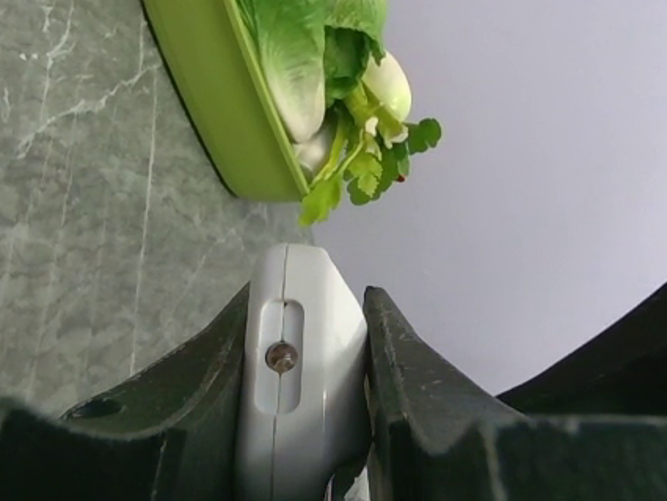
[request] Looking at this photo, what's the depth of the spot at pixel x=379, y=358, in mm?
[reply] Maybe 99 mm.
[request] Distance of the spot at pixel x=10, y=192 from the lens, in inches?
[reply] Close to 11.8 in.
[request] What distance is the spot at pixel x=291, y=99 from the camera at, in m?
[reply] It's about 0.490 m away.
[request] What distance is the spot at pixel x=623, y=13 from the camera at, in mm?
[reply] Approximately 786 mm.
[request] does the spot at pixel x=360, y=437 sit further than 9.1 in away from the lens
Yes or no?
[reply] No
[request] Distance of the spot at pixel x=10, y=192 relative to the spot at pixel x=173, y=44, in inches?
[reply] They're about 8.7 in apart.
